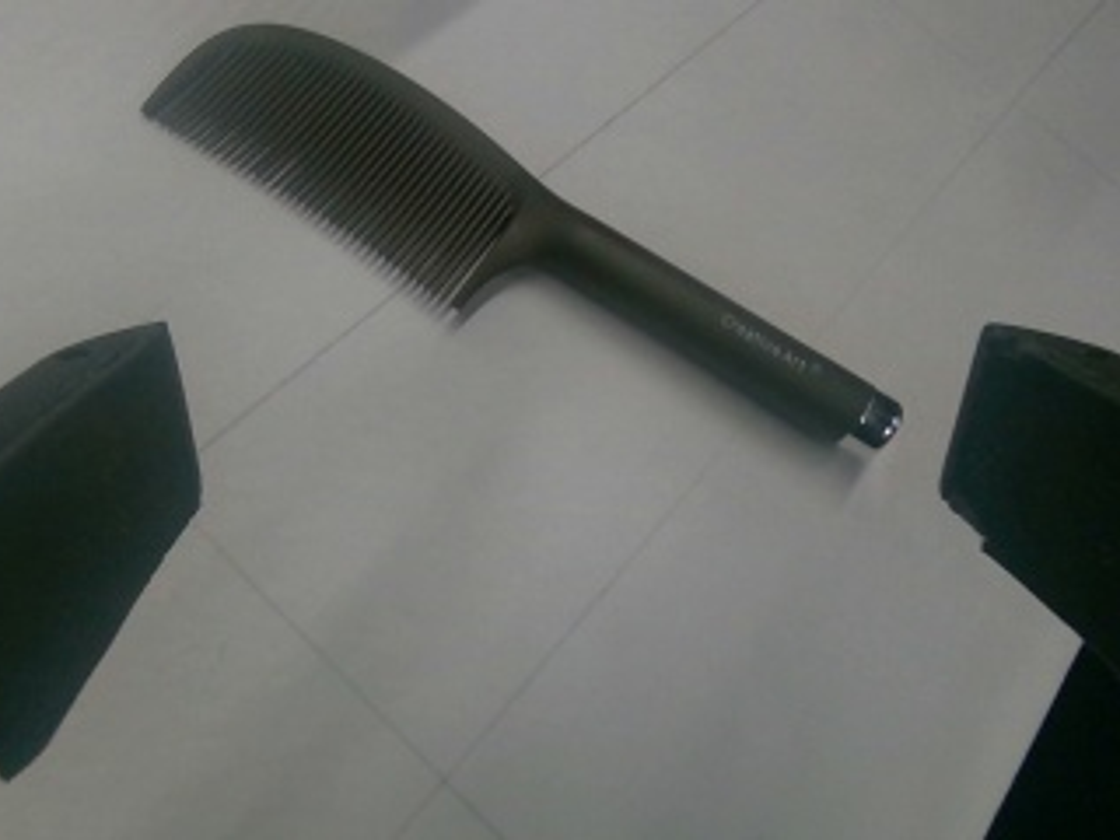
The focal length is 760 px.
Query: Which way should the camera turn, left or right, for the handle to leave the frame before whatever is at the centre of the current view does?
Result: left
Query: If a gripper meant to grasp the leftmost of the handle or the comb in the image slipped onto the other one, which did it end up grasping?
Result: the handle
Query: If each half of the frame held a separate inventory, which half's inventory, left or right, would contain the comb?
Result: left
